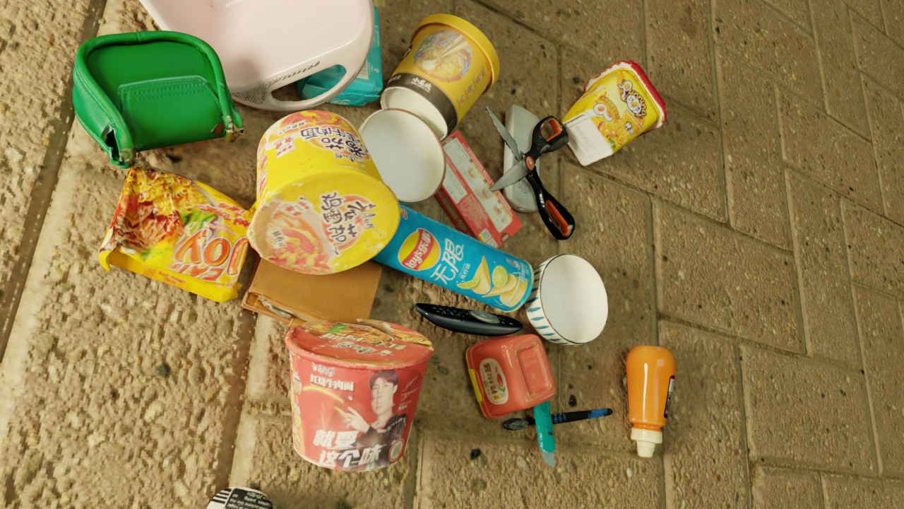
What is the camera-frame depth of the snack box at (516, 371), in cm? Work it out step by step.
Edges: (472, 385), (548, 361)
Physical size parallel to the image plane ≈ 9.4 cm
Size in pixels = √((548 - 472)² + (385 - 361)²) = 80 px
Focal length ≈ 650 px
Depth = focal length · physical size / size in pixels = 650 · 9.4 / 80 = 76.4 cm
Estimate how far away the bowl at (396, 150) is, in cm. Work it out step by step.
Edges: (381, 109), (426, 199)
Physical size parallel to the image plane ≈ 11.7 cm
Size in pixels = √((426 - 381)² + (199 - 109)²) = 101 px
Depth = focal length · physical size / size in pixels = 650 · 11.7 / 101 = 75.3 cm
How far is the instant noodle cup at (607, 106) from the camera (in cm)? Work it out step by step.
Edges: (567, 144), (658, 92)
Physical size parallel to the image plane ≈ 15.4 cm
Size in pixels = √((658 - 567)² + (144 - 92)²) = 105 px
Depth = focal length · physical size / size in pixels = 650 · 15.4 / 105 = 95.3 cm
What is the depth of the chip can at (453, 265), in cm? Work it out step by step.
Edges: (394, 235), (529, 296)
Physical size parallel to the image plane ≈ 17.0 cm
Size in pixels = √((529 - 394)² + (296 - 235)²) = 148 px
Depth = focal length · physical size / size in pixels = 650 · 17.0 / 148 = 74.7 cm
